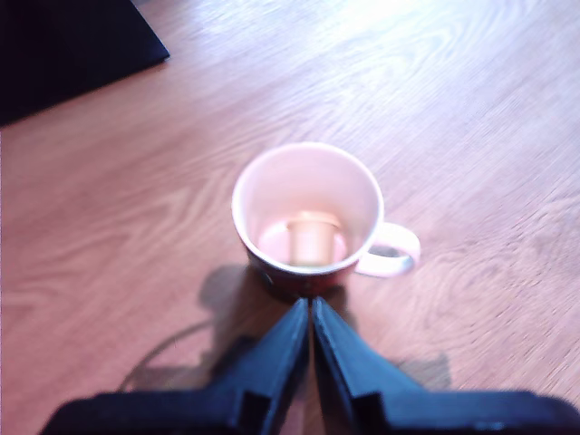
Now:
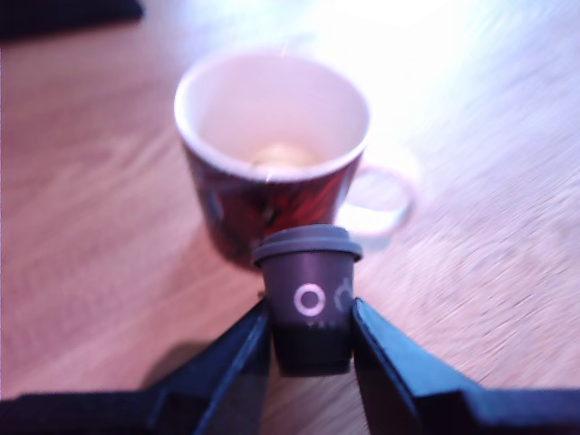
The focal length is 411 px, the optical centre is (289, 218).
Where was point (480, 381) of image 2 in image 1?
[466, 379]
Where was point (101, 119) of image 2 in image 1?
[153, 174]
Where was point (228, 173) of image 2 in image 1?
[278, 269]
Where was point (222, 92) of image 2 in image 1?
[261, 179]
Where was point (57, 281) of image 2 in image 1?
[150, 325]
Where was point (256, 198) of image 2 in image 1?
[298, 277]
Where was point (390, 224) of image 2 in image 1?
[398, 268]
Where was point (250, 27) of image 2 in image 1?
[264, 57]
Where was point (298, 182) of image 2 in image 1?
[329, 269]
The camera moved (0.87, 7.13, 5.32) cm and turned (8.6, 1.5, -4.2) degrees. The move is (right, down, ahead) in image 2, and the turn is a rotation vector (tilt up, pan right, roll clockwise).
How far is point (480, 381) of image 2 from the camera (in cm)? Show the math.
Same point in image 1: (466, 379)
Lens distortion: small
With the camera's turn undone = (466, 379) rotated by (-8.6, -1.5, 4.2) degrees = (451, 466)
Shift in y = 466 − 381 = 85 px
Pixels from centre = 466 − 218 = 248 px
Depth = (focal length × move down − pixels from centre × move ahead) ÷ shift = (411 × 7.13 − 248 × 5.32) ÷ 85 = (2930.43 − 1319.36) ÷ 85 = 1611.07 ÷ 85 = 19.0 cm
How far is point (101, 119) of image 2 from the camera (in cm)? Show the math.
Same point in image 1: (153, 174)
Lens distortion: small
With the camera's turn undone = (153, 174) rotated by (-8.6, -1.5, 4.2) degrees = (143, 225)
Shift in y = 225 − 119 = 106 px
Pixels from centre = 225 − 218 = 7 px
Depth = (focal length × move down − pixels from centre × move ahead) ÷ shift = (411 × 7.13 − 7 × 5.32) ÷ 106 = (2930.43 − 37.24) ÷ 106 = 2893.19 ÷ 106 = 27.3 cm
